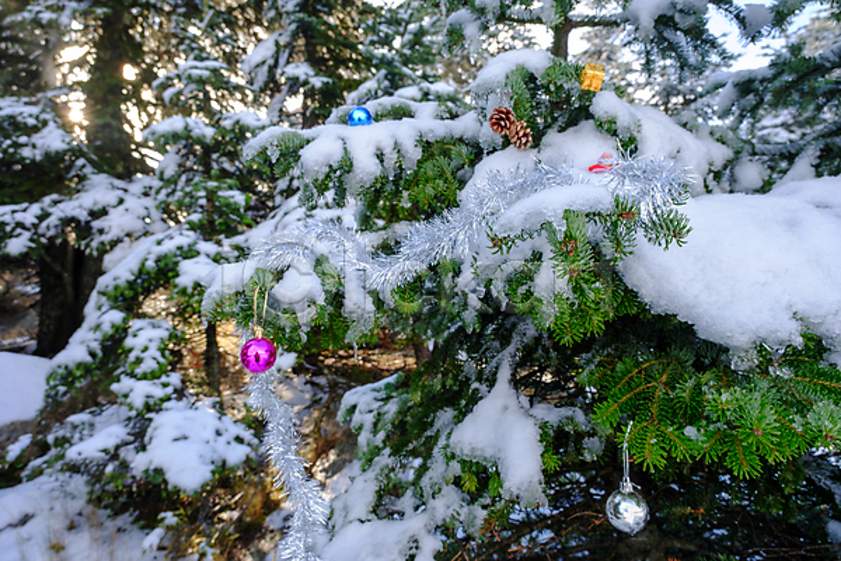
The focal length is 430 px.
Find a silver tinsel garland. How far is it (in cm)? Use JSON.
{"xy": [468, 220], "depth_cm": 55.9}
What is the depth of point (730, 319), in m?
0.48
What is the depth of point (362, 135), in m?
0.71
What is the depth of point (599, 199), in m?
0.47
